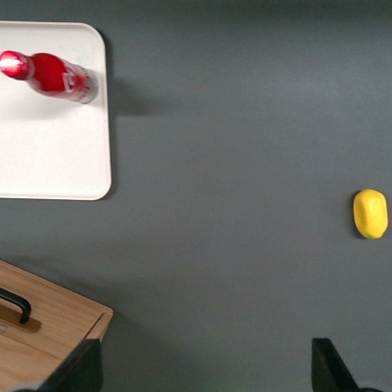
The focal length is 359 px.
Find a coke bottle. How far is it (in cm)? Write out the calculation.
Location: (49, 74)
Edges: (36, 91), (53, 55)
Apparent span = sqrt((53 - 36)^2 + (91 - 55)^2) = 40 px
Physical span: about 4.9 cm
Distance from the camera = focal length * physical span / apparent span = 359 * 4.9 / 40 = 44.0 cm
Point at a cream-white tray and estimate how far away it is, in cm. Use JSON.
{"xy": [8, 139], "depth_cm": 57.2}
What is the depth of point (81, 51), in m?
0.540
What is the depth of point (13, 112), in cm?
56.2
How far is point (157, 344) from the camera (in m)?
0.663
